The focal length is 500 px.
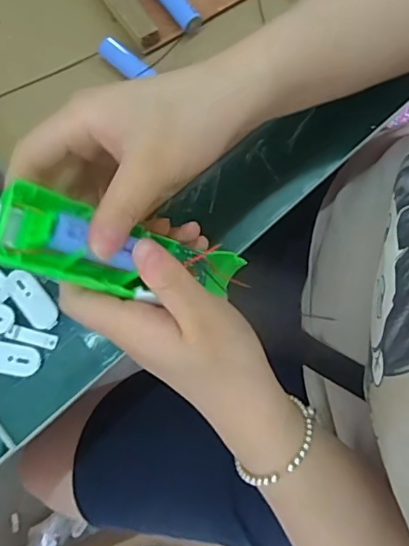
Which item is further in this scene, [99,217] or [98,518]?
[98,518]

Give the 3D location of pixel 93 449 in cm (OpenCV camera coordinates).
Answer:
(-11.2, 17.6, 56.5)

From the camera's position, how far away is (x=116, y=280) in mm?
277

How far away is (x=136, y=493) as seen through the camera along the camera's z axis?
55.9 centimetres

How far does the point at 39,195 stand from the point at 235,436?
0.571 ft

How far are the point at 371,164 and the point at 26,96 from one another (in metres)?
0.318

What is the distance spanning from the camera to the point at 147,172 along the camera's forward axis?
0.839 ft

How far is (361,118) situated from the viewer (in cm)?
39.8

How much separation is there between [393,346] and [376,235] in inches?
6.11

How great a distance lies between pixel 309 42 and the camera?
278 mm

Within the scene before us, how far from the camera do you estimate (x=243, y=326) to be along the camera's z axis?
296 millimetres

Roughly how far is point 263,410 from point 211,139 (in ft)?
0.506

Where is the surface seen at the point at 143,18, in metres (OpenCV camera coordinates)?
(-0.049, -0.207, 0.384)

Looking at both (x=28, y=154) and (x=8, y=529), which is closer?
(x=28, y=154)

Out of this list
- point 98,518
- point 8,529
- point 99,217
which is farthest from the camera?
point 8,529

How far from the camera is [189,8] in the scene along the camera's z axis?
15.18 inches

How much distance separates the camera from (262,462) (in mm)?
300

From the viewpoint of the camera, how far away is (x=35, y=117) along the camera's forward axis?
39.1 centimetres

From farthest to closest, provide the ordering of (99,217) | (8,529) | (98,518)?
(8,529) → (98,518) → (99,217)

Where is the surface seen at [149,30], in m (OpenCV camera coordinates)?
(-0.044, -0.198, 0.384)

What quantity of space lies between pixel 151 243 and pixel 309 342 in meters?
0.208

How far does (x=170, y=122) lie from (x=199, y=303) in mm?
97
